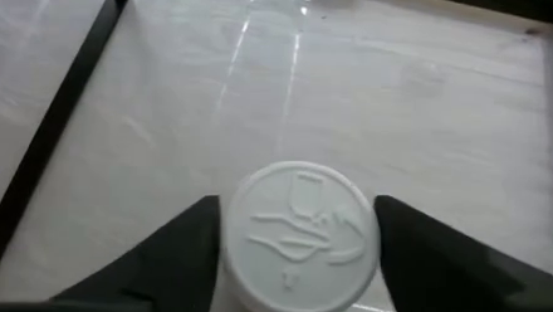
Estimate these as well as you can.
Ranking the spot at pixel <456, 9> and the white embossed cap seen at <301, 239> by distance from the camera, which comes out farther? The spot at pixel <456, 9>.
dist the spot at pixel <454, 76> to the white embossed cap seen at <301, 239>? 15.3 centimeters.
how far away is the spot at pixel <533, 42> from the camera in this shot 21.9 centimeters.
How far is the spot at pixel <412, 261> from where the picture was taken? 8.5 centimeters.
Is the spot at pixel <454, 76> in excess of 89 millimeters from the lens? Yes.
